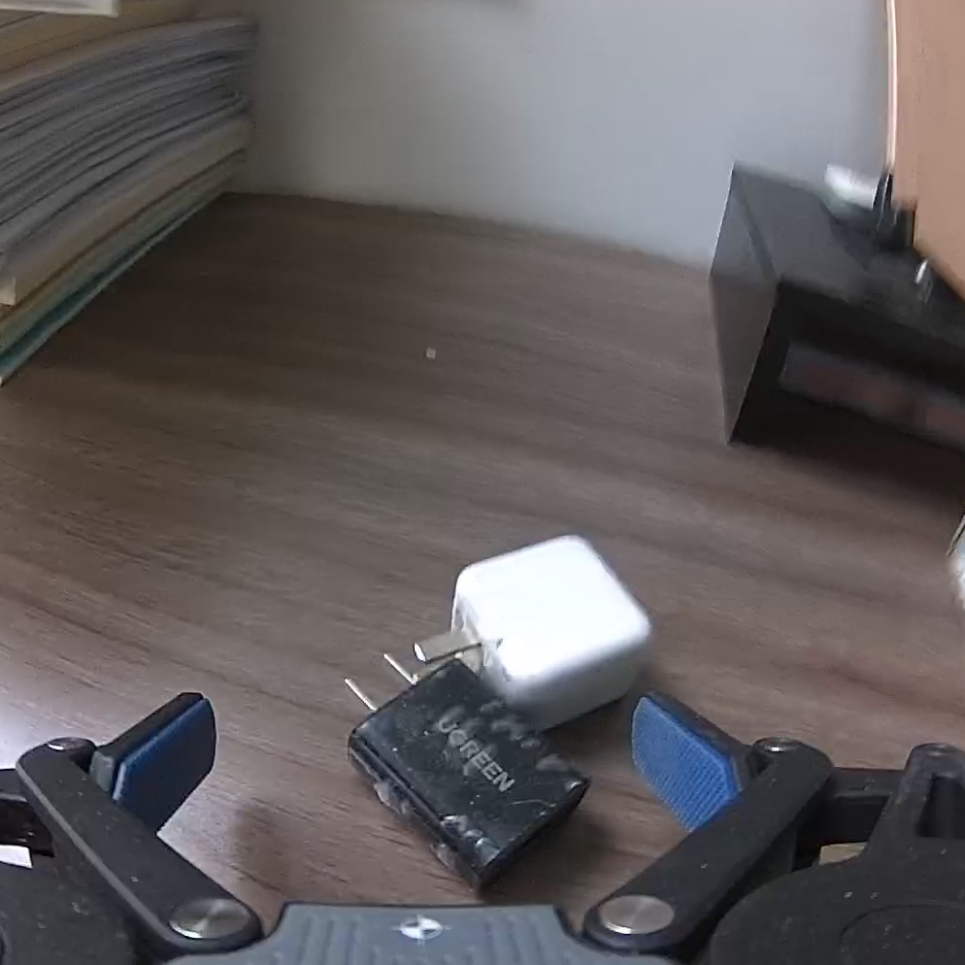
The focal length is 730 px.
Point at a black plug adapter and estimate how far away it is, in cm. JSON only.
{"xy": [468, 779], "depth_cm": 15.0}
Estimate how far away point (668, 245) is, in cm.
43.3
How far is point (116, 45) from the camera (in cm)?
27.6
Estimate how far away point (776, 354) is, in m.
0.250
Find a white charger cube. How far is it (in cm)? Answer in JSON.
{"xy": [550, 630], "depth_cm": 17.2}
